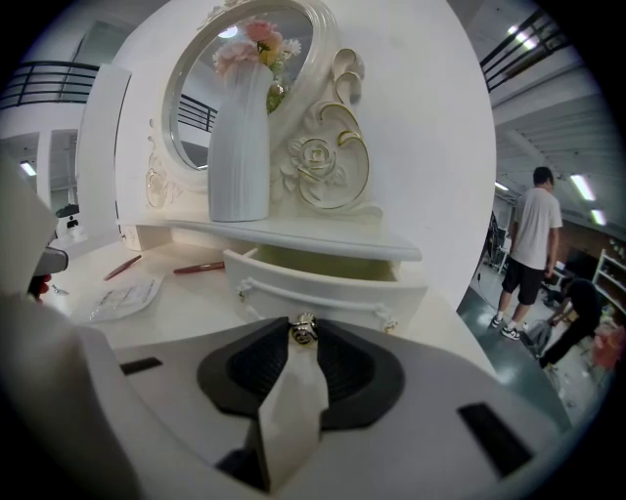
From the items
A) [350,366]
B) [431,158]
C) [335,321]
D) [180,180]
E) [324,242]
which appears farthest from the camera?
[180,180]

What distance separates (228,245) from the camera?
306 millimetres

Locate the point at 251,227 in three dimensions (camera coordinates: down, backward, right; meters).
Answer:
(-0.025, -0.159, -0.063)

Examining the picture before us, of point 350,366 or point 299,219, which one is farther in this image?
point 299,219

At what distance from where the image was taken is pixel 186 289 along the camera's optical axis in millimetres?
174

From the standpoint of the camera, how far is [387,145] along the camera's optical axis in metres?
0.195

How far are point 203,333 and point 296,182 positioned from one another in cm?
24.9

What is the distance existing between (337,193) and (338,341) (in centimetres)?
20.7

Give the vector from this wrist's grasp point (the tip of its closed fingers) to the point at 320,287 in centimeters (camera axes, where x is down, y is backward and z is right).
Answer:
(-2.4, 0.0, 1.6)

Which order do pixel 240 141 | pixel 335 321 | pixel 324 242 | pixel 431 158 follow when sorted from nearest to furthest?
pixel 335 321 → pixel 324 242 → pixel 240 141 → pixel 431 158

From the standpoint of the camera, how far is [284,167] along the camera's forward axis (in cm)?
23.6

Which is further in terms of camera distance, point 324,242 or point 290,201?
point 290,201

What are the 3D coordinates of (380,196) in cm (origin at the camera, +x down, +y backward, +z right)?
(-8.6, -22.1, 12.1)

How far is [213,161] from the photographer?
156mm

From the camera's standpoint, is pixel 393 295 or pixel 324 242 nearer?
pixel 393 295

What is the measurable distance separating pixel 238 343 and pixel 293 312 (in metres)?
0.058

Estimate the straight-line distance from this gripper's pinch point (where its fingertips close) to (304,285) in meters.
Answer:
0.026

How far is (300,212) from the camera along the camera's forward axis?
254mm

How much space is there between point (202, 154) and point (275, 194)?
23.3 cm

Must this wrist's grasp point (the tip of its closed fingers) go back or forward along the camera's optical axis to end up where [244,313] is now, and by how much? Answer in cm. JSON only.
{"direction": "forward", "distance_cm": 3.0}

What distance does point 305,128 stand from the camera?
204 mm

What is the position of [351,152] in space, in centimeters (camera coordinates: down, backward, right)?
(-14.9, -20.0, 6.8)

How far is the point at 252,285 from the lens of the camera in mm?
119

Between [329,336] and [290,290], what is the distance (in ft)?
0.147

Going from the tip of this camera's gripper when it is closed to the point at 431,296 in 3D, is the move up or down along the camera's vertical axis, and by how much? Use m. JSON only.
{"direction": "down", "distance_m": 0.028}

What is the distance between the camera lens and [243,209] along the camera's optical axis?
0.582 ft

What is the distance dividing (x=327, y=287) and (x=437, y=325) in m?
0.168
